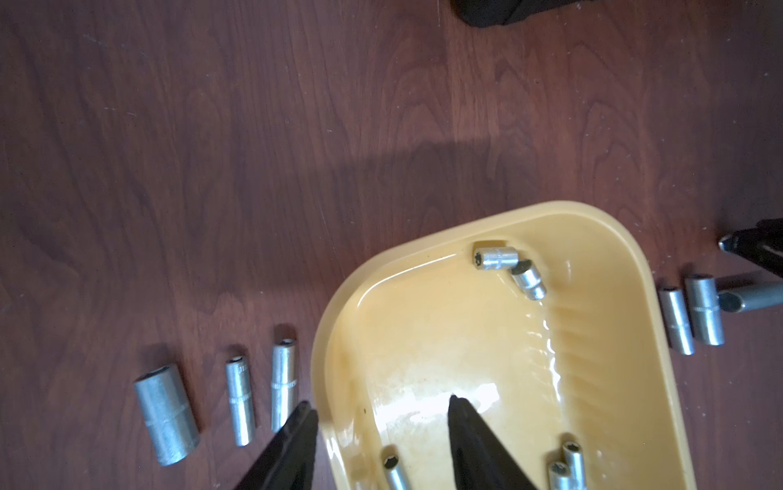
If I nudge the long socket at (x=284, y=351) horizontally to increase its separation from the gripper, does it move right or left?
Options: right | left
left

Which way, right or left, would I slide the gripper in a photo edit to move it away from the thick socket at (x=167, y=414)?
Options: right | left
right

